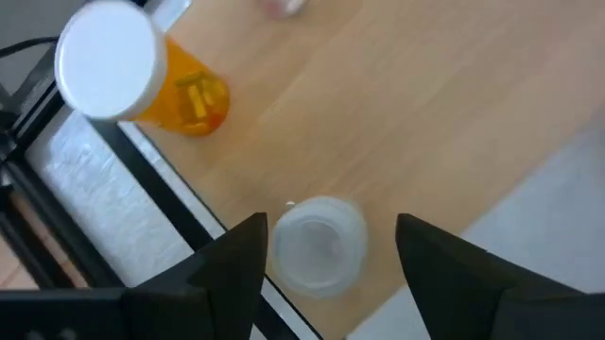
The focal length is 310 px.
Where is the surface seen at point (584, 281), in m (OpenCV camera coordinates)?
(0.244, 0.095, 0.264)

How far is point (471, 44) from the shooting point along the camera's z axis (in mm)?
151

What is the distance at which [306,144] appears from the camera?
168mm

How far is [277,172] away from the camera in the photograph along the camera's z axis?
0.171m

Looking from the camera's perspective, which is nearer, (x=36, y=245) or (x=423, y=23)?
(x=423, y=23)

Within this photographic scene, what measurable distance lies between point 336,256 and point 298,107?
3.29 inches

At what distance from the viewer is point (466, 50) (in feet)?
0.498

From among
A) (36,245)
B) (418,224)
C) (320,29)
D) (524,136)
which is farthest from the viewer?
(36,245)

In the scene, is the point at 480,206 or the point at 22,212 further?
the point at 22,212

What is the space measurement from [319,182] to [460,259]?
0.330ft

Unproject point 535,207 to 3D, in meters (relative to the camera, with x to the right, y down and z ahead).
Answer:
(0.208, 0.031, 0.274)

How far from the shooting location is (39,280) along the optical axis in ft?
1.177

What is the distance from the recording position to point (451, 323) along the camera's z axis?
7.3 cm

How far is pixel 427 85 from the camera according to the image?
0.510 feet

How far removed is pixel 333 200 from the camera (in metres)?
0.164

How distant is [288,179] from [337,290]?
0.065 m

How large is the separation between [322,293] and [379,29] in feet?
0.471

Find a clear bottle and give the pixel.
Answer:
(317,245)
